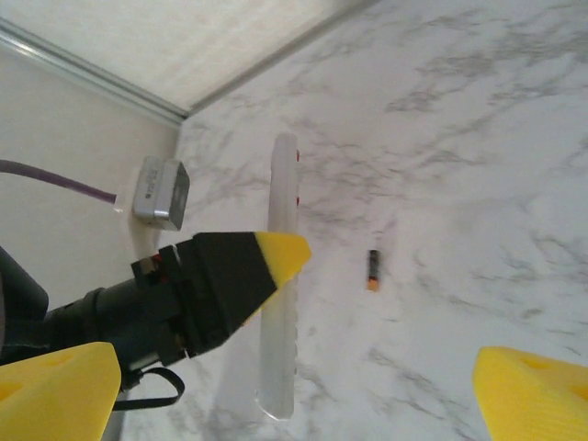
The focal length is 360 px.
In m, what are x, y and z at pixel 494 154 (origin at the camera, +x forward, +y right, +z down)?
(0.322, 0.180, -0.062)

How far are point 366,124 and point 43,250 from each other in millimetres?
621

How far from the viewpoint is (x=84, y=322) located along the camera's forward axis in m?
0.207

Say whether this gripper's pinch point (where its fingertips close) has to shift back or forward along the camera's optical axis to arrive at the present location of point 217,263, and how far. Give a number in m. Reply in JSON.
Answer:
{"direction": "forward", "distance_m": 0.109}

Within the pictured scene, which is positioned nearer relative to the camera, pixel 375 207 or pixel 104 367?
pixel 104 367

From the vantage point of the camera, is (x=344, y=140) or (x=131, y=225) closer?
(x=131, y=225)

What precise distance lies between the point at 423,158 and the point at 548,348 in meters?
0.201

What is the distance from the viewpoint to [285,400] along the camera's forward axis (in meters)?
0.214

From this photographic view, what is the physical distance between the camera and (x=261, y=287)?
20.3 centimetres

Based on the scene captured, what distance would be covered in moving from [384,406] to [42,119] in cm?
76.5

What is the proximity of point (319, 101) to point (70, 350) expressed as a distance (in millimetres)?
481

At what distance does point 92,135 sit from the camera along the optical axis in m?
0.751

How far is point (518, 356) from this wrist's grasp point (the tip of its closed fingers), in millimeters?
52

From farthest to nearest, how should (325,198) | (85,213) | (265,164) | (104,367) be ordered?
(85,213)
(265,164)
(325,198)
(104,367)

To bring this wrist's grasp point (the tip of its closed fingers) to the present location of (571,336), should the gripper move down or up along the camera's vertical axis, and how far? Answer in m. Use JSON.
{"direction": "down", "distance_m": 0.044}

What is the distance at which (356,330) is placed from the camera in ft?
1.242

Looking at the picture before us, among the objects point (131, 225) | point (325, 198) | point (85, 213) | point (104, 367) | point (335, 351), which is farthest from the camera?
point (85, 213)

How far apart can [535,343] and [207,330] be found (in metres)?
0.239

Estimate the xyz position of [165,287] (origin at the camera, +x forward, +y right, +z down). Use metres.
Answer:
(0.193, -0.068, 0.034)

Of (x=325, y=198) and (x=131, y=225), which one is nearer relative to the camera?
(x=131, y=225)

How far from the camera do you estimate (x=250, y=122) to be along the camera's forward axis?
63.2 centimetres

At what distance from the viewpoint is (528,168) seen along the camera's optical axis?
29.9 cm

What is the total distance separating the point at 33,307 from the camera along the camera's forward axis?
0.190 metres

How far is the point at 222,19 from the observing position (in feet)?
1.896

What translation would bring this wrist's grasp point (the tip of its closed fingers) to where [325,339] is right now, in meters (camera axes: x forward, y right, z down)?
(0.310, 0.035, 0.093)

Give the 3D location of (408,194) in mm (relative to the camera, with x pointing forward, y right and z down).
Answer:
(374, 119, -30)

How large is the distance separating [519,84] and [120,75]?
2.449 feet
